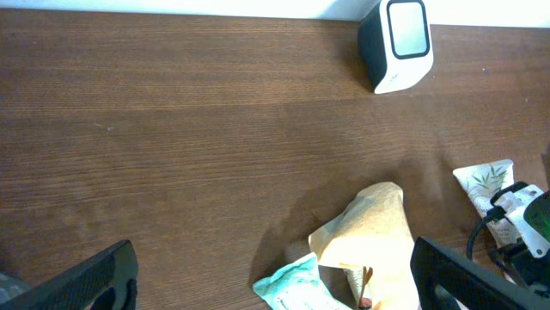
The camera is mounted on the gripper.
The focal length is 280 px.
To touch the teal packet, the robot must shift its gripper 2.0 centimetres right, 19.4 centimetres down and 13.9 centimetres forward.
